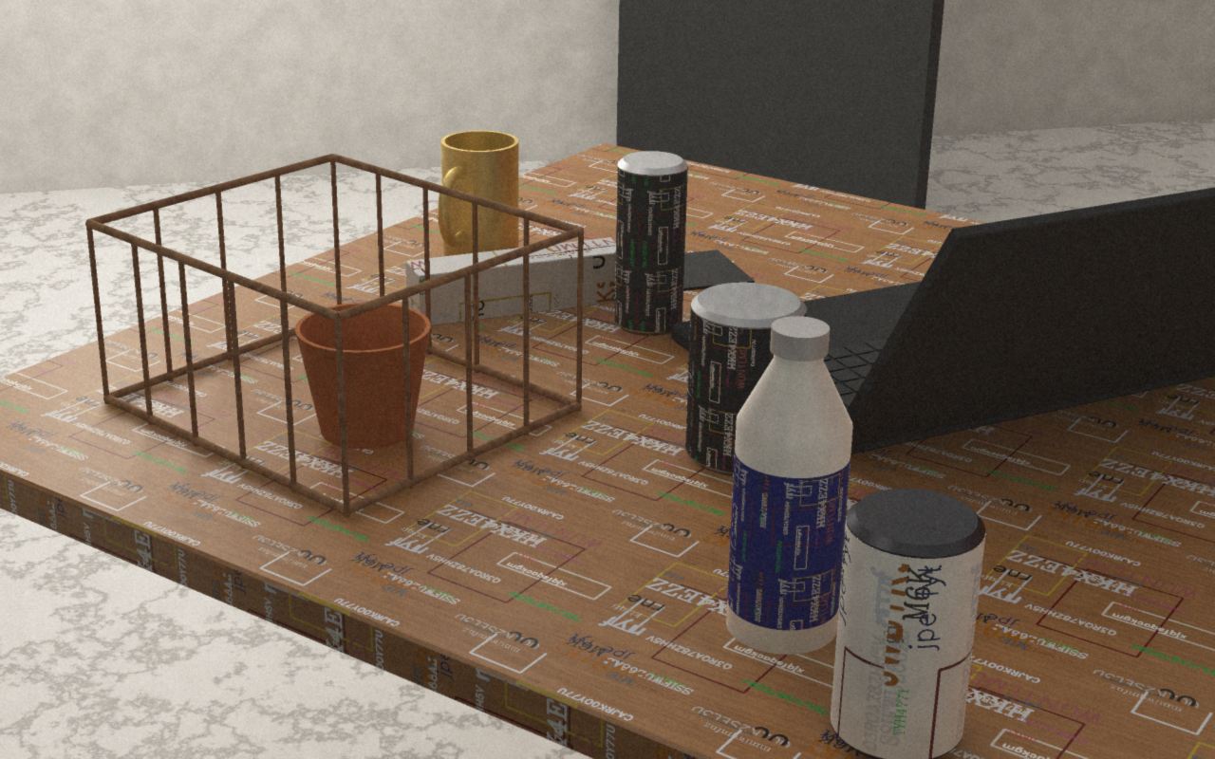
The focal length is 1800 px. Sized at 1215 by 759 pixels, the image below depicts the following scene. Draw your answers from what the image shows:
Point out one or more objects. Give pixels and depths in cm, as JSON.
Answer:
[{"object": "box", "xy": [508, 282], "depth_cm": 140.8}, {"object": "can", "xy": [650, 242], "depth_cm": 135.3}]

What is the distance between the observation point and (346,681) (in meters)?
2.116

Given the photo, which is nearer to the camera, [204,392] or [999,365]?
[999,365]

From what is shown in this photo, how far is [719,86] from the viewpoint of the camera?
3790 mm

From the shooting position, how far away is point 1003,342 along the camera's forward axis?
1157mm

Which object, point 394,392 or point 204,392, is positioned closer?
point 394,392

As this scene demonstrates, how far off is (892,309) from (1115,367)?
21.1cm

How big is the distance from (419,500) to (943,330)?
34.3 centimetres

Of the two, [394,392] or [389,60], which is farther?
[389,60]

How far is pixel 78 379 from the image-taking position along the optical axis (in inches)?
50.94

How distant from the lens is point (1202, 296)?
121.6 cm

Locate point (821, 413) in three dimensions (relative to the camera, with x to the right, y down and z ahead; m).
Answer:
(0.110, 0.017, 0.926)

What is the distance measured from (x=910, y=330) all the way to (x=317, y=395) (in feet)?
1.275

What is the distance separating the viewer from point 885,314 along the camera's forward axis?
1405 millimetres

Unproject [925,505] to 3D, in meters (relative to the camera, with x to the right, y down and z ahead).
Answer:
(0.154, 0.061, 0.870)

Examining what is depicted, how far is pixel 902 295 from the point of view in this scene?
1.444 m

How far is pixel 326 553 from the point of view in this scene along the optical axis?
106.5 cm

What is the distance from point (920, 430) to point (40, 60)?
9.588 feet
